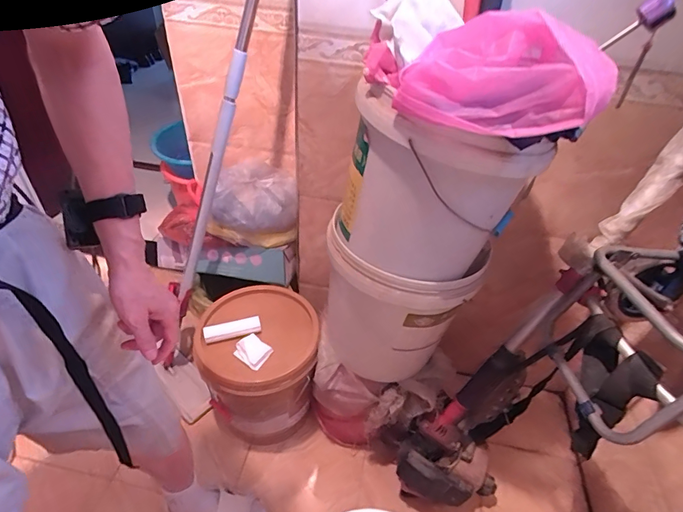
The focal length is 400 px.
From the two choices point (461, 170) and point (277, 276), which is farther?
point (277, 276)

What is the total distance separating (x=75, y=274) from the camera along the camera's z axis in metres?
0.50

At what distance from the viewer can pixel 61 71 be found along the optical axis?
1.276 feet

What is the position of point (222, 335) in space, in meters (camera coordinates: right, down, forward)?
(-0.284, 0.191, 0.965)

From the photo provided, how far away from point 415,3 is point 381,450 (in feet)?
3.38

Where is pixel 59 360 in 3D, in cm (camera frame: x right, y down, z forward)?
(-33.3, 12.3, 47.5)

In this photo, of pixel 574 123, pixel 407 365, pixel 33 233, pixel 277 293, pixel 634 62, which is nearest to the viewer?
pixel 574 123

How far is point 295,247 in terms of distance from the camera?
1.19 meters

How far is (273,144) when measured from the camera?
1164 mm

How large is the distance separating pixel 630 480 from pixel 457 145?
906 millimetres

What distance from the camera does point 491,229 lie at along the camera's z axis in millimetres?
619

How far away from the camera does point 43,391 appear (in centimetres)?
46.7

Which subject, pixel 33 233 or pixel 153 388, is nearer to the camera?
pixel 33 233

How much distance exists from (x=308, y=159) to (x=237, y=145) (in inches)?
14.81

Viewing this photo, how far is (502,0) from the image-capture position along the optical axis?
63.6cm

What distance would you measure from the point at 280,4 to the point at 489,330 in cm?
97.1

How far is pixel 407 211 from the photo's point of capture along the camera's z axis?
60.4 cm

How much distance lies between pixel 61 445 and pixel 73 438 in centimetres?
2.8

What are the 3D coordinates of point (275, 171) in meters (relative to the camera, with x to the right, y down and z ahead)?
(-0.193, -0.248, 1.191)

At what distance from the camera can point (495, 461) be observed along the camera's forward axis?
43.85 inches

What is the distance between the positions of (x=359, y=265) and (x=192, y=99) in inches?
30.63

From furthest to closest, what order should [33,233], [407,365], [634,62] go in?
[407,365] > [634,62] > [33,233]

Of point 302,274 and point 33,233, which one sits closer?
point 33,233
